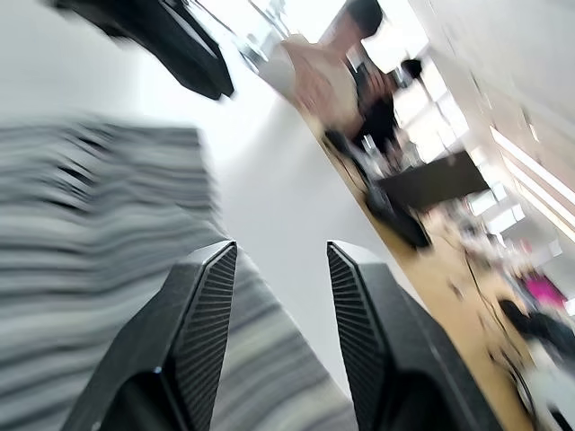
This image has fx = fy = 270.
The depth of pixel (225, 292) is 9 cm.
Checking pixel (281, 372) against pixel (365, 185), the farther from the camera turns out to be pixel (365, 185).
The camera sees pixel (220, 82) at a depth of 18 cm.
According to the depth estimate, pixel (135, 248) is 17 cm from the camera.
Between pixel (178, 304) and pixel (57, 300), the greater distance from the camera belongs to pixel (57, 300).
